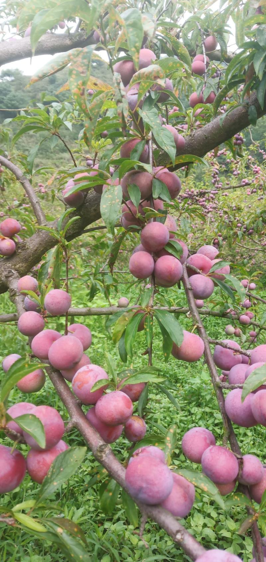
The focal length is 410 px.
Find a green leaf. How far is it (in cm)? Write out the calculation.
Position in the image: (61, 471)
Endpoints: (35, 507), (81, 447)
Size in the image = sqrt((81 - 35)**2 + (507 - 447)**2) = 76 px
True size ~ 7.0 cm
Depth = focal length * true size / size in the image = 410 * 7.0 / 76 = 37.8 cm
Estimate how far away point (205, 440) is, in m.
0.47
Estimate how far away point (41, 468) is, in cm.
40.1
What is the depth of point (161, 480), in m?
0.36
